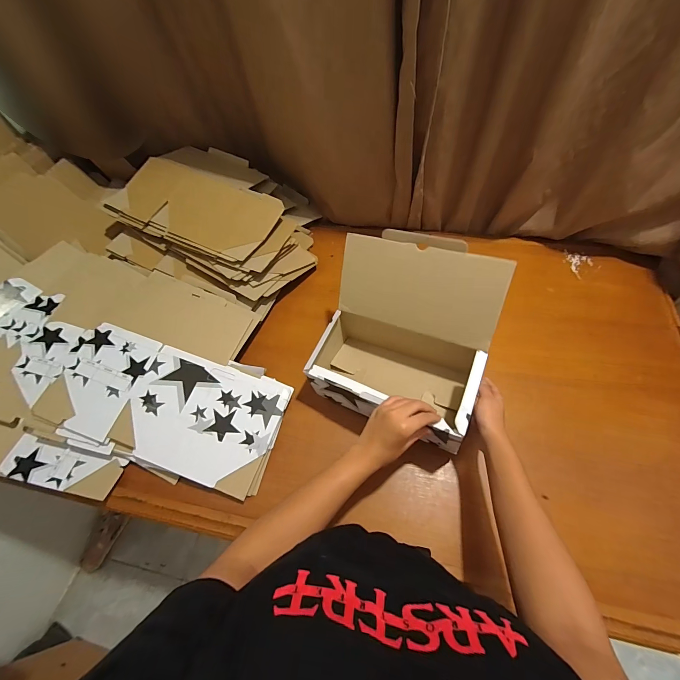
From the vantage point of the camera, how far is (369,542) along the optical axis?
0.379 metres

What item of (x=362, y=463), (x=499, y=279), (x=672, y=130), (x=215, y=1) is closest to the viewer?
(x=362, y=463)

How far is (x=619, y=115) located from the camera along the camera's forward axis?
55.3 cm

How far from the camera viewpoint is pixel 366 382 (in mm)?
632

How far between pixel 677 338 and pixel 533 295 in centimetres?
27.7

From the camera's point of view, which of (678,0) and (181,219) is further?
(181,219)

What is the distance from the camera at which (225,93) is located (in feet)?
2.631

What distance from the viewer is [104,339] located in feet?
2.118

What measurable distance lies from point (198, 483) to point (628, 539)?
0.694 meters

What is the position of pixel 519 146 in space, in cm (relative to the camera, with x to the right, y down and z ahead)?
(34.9, -37.7, 62.5)

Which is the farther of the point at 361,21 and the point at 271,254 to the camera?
the point at 271,254

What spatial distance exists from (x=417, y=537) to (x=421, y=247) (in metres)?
0.459

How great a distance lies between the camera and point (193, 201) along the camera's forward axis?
0.757 metres

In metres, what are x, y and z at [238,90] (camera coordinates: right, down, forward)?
(-0.247, -0.608, 0.782)

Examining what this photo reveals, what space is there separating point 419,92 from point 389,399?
520 mm

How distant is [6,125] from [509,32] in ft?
3.592

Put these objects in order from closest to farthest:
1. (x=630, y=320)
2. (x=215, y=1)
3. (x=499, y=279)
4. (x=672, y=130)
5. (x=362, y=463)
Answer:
(x=362, y=463) → (x=499, y=279) → (x=672, y=130) → (x=215, y=1) → (x=630, y=320)

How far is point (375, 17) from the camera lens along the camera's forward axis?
1.634 feet

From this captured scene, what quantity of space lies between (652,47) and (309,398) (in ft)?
2.544

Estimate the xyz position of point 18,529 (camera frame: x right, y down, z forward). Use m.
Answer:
(-0.937, 0.553, 0.936)

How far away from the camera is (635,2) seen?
45.1 cm

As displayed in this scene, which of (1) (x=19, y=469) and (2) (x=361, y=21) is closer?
(2) (x=361, y=21)

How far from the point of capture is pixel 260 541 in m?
0.351
